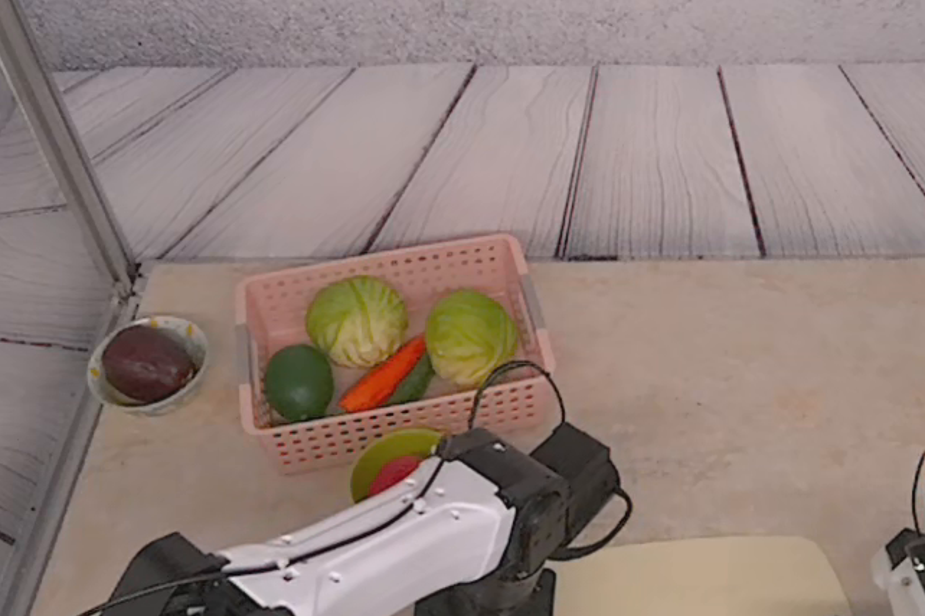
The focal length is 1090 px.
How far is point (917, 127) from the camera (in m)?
1.138
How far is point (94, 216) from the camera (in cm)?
119.3
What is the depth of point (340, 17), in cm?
104.5
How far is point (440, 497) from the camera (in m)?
0.611
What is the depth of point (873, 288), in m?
1.224
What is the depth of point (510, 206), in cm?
121.2
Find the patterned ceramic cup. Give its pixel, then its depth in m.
(146, 364), 1.065 m
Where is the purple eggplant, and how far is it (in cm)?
(143, 363), 106.8 cm
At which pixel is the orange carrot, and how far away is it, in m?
(386, 373), 1.111 m
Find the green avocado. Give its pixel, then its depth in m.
(297, 383), 1.070 m
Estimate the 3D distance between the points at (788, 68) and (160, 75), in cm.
62.5
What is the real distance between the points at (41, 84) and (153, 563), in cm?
74.8
